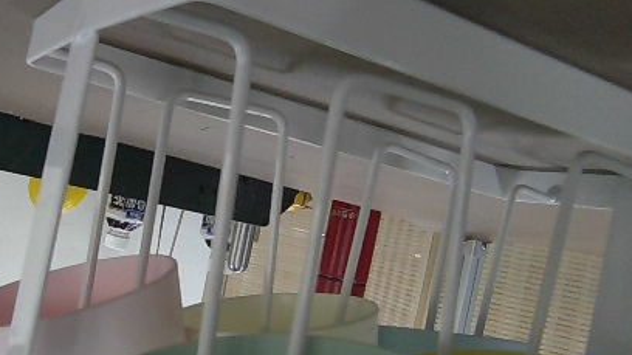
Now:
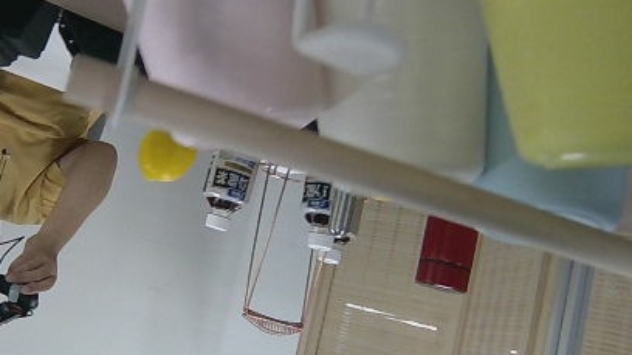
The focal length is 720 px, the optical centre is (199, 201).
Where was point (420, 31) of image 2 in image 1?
out of view
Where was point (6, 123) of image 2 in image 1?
out of view
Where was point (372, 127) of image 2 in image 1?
out of view
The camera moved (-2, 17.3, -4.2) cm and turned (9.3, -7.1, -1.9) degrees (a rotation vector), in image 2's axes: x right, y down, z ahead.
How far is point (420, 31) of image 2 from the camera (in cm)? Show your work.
Same point in image 1: out of view, so can't triangulate
Depth by eye ~ 25.0 cm
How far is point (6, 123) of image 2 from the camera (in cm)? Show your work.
Same point in image 1: out of view, so can't triangulate
Depth by eye ~ 149.2 cm
